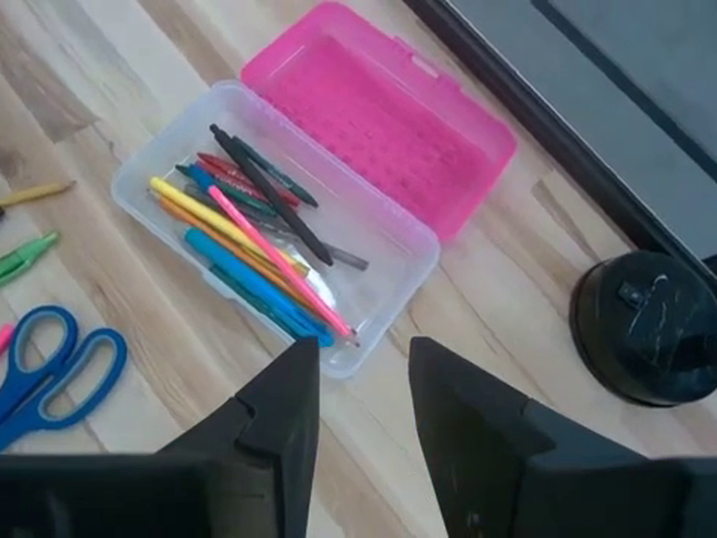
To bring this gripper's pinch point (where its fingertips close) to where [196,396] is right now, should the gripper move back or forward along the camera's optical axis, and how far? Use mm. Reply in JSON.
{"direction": "forward", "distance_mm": 214}

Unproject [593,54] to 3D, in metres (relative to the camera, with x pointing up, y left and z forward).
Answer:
(0.794, -0.866, 1.862)

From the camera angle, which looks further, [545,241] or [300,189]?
[545,241]

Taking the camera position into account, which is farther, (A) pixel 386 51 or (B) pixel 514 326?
(A) pixel 386 51

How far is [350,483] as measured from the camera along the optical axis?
1.087 ft

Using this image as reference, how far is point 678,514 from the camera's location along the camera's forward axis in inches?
1.53

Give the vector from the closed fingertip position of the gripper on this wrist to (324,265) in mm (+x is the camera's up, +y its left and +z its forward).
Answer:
(22, 28, 263)

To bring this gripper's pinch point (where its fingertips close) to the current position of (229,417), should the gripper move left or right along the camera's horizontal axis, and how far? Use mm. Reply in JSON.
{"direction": "left", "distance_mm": 20}

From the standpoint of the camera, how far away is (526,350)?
0.400 meters

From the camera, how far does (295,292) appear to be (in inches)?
13.84

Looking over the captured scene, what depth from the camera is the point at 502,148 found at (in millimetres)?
433

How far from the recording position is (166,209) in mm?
351

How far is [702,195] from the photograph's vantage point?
5.716 ft

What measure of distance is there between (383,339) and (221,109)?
0.712ft

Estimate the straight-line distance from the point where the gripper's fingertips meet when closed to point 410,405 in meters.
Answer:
0.266

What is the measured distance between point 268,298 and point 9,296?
6.99 inches

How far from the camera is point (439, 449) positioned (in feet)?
0.289

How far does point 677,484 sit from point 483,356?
0.361m

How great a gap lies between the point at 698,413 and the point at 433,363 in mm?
433

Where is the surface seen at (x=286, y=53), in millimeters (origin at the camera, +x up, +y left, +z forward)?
(187, 63, 416)

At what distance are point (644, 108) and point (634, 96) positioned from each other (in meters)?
0.057

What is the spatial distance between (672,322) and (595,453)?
411mm

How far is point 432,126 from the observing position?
44.4cm

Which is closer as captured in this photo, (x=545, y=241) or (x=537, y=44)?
(x=545, y=241)

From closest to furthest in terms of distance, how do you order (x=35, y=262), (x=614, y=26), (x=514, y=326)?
(x=35, y=262)
(x=514, y=326)
(x=614, y=26)

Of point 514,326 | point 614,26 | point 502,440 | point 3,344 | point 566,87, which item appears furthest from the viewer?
point 614,26

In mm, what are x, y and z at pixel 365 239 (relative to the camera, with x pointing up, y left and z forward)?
(23, -5, 386)
